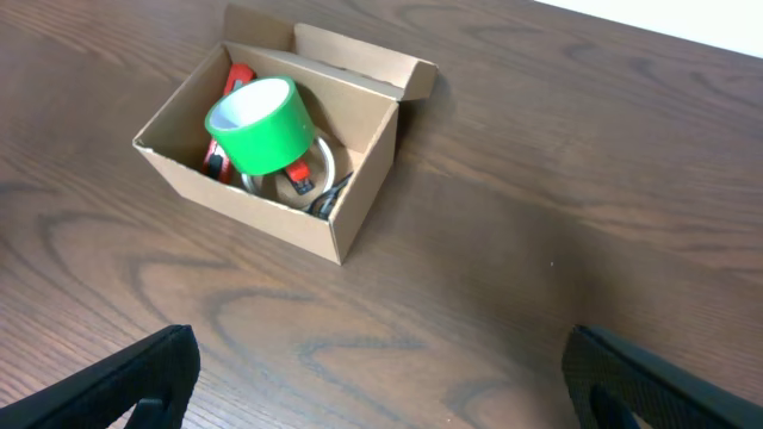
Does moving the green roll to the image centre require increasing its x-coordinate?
yes
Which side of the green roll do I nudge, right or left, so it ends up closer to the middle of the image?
left
